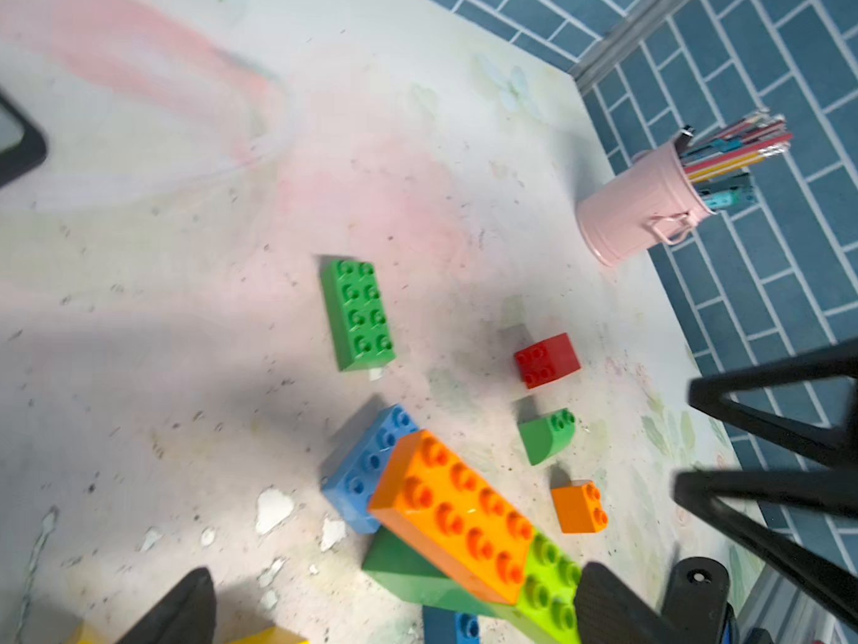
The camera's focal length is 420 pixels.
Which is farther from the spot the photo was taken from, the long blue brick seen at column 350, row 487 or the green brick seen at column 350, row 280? The green brick is more distant.
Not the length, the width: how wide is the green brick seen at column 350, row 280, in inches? 1.4 inches, roughly.
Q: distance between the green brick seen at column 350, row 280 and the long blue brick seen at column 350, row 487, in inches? Around 4.5 inches, point to point.
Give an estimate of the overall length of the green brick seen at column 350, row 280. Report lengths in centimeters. Roughly 6.6 centimeters at its longest.
